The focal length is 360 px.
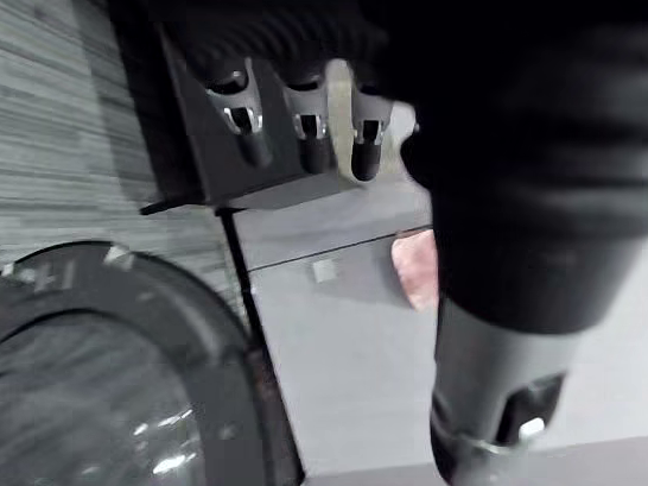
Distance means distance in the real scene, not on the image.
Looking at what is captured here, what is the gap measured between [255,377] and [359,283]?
1.057m

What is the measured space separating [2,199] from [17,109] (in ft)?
0.677

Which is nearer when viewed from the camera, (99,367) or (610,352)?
(99,367)

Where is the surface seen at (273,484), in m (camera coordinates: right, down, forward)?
(-0.023, 0.111, 0.169)

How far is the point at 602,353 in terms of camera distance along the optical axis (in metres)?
1.152

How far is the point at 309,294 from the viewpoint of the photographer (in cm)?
128.8

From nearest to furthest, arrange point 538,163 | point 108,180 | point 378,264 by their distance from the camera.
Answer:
point 538,163 < point 108,180 < point 378,264

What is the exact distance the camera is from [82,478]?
0.677ft

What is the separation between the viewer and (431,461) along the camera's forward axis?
1196mm

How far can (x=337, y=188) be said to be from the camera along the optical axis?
42.55 inches

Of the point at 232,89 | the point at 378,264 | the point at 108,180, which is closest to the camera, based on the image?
the point at 232,89

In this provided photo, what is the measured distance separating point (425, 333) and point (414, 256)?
26.5cm

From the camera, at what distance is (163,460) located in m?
0.197

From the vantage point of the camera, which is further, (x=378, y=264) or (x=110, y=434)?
(x=378, y=264)

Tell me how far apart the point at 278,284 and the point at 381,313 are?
38.5cm

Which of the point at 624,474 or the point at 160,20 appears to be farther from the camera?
the point at 624,474

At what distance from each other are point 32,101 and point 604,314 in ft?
3.452

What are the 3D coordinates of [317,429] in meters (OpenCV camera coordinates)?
(-0.021, 0.669, 1.300)

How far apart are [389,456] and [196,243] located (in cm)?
97.1

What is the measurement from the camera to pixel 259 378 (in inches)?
7.76

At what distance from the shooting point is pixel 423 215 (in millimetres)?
1179

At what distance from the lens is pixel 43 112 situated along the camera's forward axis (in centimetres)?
82.8

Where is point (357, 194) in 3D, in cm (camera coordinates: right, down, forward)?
(11.8, -16.7, 122.9)
